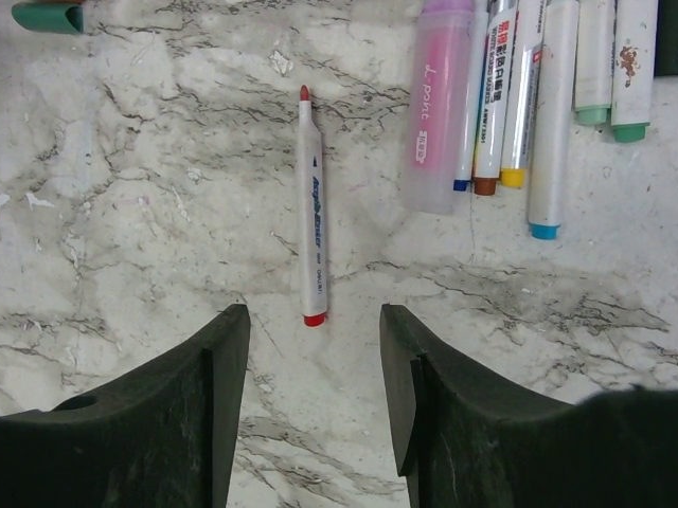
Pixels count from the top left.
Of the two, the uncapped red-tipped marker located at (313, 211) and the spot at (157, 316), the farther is the spot at (157, 316).
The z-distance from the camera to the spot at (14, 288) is 27 cm.
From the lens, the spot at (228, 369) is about 12 cm away.
